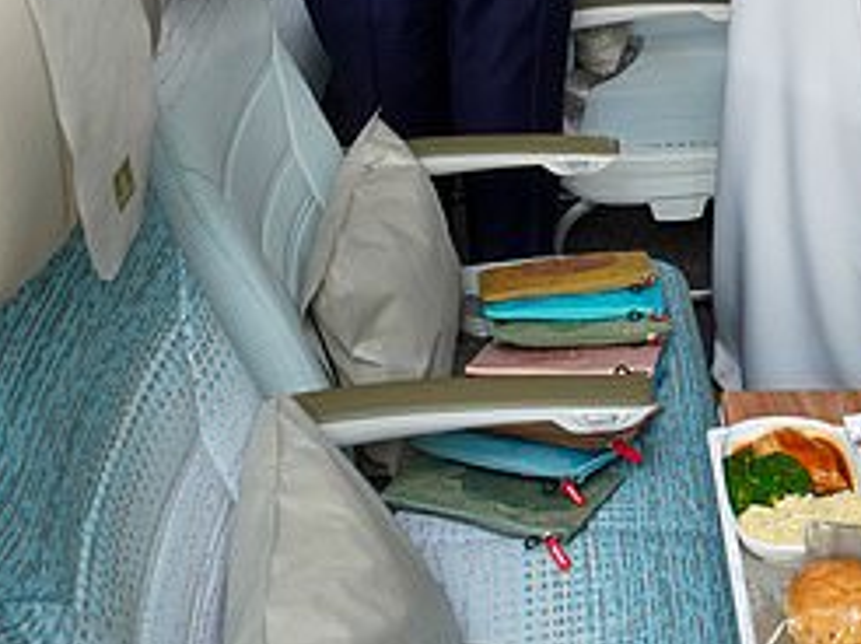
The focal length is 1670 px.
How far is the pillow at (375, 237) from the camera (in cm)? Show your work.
Edges: (379, 120), (377, 384)
Real size ≈ 36.1 cm
Apparent size = √((379 − 377)² + (384 − 120)²) = 264 px
Depth = focal length × real size / apparent size = 1670 × 36.1 / 264 = 228.4 cm
